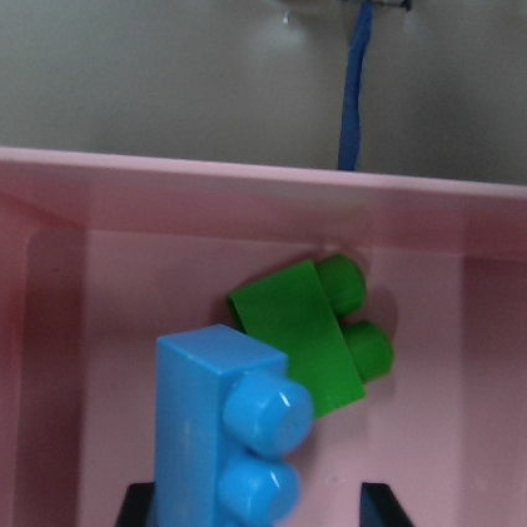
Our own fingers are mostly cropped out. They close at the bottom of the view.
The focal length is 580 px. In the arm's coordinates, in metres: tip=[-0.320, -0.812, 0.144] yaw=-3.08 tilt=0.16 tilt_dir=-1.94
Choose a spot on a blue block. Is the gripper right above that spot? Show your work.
Blue block: at (233, 413)
Where the gripper would land: (254, 482)
Error right in the image ≈ -0.007 m
Error up in the image ≈ 0.021 m
Image right, in the arm's axes = (cos(yaw), sin(yaw)) = (cos(-3.08), sin(-3.08)) = (-0.998, -0.062)
Image up, in the arm's axes = (-sin(yaw), cos(yaw)) = (0.062, -0.998)
Move = error right × image right + error up × image up = -0.007 × (-0.998, -0.062) + 0.021 × (0.062, -0.998) = (0.008, -0.021) m
Target = tip + move = (-0.320, -0.812) + (0.008, -0.021) = (-0.312, -0.833) m
Length of the move = √(0.008² + (-0.021)²) = 0.022 m
Lined up (within 0.02 m)? 0.022 ≥ 0.02, so no
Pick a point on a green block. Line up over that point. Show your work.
Green block: at (288, 309)
Where the gripper would land: (254, 482)
Error right in the image ≈ 0.026 m
Error up in the image ≈ 0.057 m
Image right, in the arm's axes = (cos(yaw), sin(yaw)) = (cos(-3.08), sin(-3.08)) = (-0.998, -0.062)
Image up, in the arm's axes = (-sin(yaw), cos(yaw)) = (0.062, -0.998)
Move = error right × image right + error up × image up = 0.026 × (-0.998, -0.062) + 0.057 × (0.062, -0.998) = (-0.022, -0.058) m
Target = tip + move = (-0.320, -0.812) + (-0.022, -0.058) = (-0.342, -0.870) m
Length of the move = √((-0.022)² + (-0.058)²) = 0.062 m
Already lined up (within 0.02 m)? 0.062 ≥ 0.02, so no
